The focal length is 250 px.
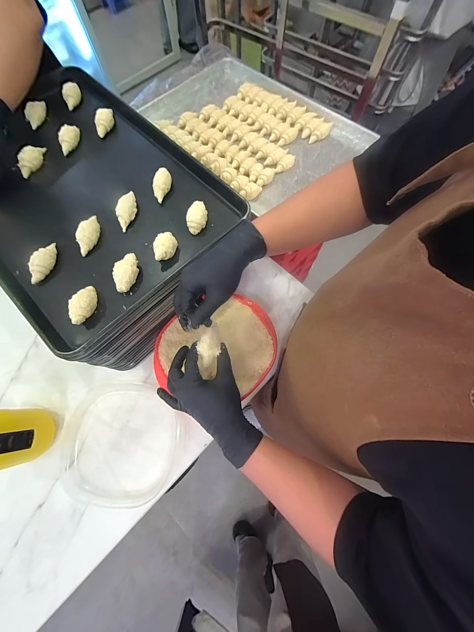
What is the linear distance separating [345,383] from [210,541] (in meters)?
1.45

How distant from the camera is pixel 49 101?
1.872 ft

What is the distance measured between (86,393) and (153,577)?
1.23m

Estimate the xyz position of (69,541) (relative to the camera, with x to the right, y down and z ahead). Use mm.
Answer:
(-299, 403, 441)

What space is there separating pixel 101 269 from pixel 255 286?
13.04 inches

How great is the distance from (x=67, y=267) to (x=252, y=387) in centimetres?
39.1

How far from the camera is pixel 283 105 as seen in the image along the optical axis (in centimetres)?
72.1

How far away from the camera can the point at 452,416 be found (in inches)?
5.68

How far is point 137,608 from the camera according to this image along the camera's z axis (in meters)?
1.10

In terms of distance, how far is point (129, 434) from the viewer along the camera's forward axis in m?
0.51

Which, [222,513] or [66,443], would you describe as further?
[222,513]

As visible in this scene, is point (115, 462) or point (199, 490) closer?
point (115, 462)

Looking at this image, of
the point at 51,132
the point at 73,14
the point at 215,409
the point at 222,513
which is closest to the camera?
the point at 215,409

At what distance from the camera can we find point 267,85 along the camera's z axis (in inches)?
29.14

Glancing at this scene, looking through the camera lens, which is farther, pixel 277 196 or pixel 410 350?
pixel 277 196

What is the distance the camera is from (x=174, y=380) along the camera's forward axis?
1.231ft

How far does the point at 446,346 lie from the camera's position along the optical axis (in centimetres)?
15.8

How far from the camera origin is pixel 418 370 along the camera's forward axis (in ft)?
0.55

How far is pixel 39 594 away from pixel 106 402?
1.033 ft

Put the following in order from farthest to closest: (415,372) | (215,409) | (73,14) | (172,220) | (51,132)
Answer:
(73,14) > (51,132) > (172,220) > (215,409) > (415,372)

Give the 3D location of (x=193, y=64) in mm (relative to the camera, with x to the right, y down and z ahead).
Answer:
(-134, -779, 764)

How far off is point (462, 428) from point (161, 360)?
43.0 cm

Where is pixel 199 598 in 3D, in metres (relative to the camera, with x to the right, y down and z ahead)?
(-0.172, 1.292, 1.126)
